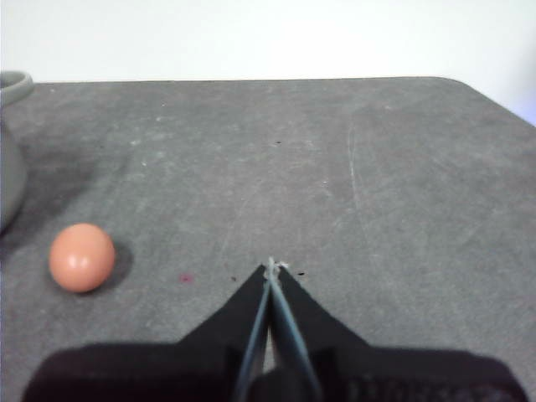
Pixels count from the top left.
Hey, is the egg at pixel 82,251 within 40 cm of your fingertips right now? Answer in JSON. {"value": true}
